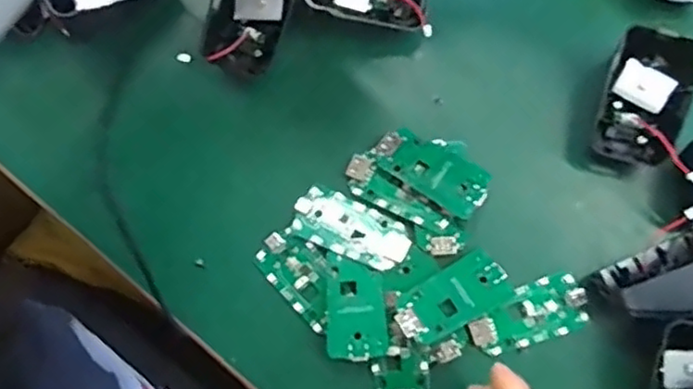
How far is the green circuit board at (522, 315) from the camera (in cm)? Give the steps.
Edges: (468, 333), (585, 294)
Real size ≈ 6.6 cm
Size in pixels = sqrt((585 - 468)^2 + (333 - 294)^2) = 123 px
Focal length ≈ 650 px
Distance = focal length * real size / size in pixels = 650 * 6.6 / 123 = 34.9 cm
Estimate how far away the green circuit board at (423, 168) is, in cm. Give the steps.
Edges: (385, 135), (485, 200)
Real size ≈ 6.6 cm
Size in pixels = sqrt((485 - 385)^2 + (200 - 135)^2) = 119 px
Distance = focal length * real size / size in pixels = 650 * 6.6 / 119 = 36.1 cm
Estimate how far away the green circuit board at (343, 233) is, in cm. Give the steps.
Edges: (294, 203), (408, 254)
Real size ≈ 6.8 cm
Size in pixels = sqrt((408 - 294)^2 + (254 - 203)^2) = 125 px
Distance = focal length * real size / size in pixels = 650 * 6.8 / 125 = 35.4 cm
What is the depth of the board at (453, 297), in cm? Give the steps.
Edges: (400, 329), (504, 269)
Real size ≈ 6.4 cm
Size in pixels = sqrt((504 - 400)^2 + (329 - 269)^2) = 120 px
Distance = focal length * real size / size in pixels = 650 * 6.4 / 120 = 34.7 cm
